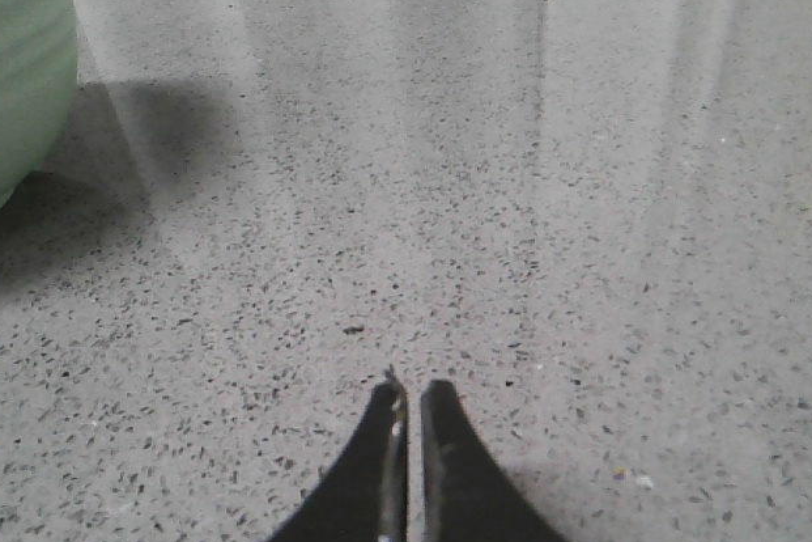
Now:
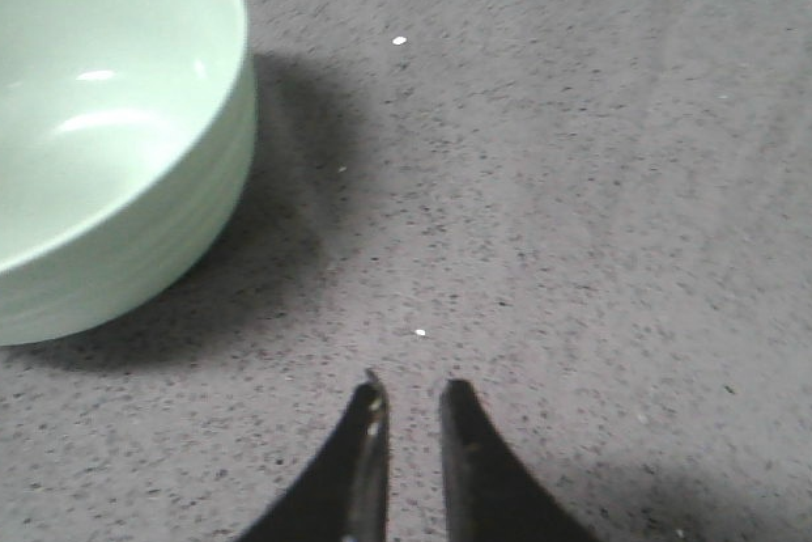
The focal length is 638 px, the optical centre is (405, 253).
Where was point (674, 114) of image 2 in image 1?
[520, 74]
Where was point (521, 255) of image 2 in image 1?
[375, 176]
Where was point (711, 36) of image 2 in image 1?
[549, 29]
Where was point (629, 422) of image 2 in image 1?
[496, 280]
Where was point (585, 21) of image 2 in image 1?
[434, 33]
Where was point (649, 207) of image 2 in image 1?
[503, 130]
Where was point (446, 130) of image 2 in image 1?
[301, 106]
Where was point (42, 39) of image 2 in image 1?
out of view
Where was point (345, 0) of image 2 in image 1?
[209, 44]
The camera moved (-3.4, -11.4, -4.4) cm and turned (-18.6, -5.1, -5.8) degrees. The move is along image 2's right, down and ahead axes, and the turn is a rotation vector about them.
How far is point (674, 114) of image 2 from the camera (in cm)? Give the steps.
In image 1: (520, 74)
Lens distortion: small
Without the rotation = (520, 74) rotated by (18.6, 5.1, 5.8) degrees = (637, -170)
Disparity in y = -170 - 114 = -284 px
Pixels from centre = -170 - 253 = -423 px
Depth = (focal length · move down - pixels from centre · move ahead) / disparity = (638 · (-11.4) - (-423) · (-4.4)) / (-284) = (-7273.2 - 1861.2) / (-284) = -9134.4 / (-284) = 32.2 cm
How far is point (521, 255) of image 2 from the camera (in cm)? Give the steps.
In image 1: (375, 176)
Lens distortion: small
Without the rotation = (375, 176) rotated by (18.6, 5.1, 5.8) degrees = (452, -51)
Disparity in y = -51 - 255 = -306 px
Pixels from centre = -51 - 253 = -304 px
Depth = (focal length · move down - pixels from centre · move ahead) / disparity = (638 · (-11.4) - (-304) · (-4.4)) / (-306) = (-7273.2 - 1337.6) / (-306) = -8610.8 / (-306) = 28.1 cm
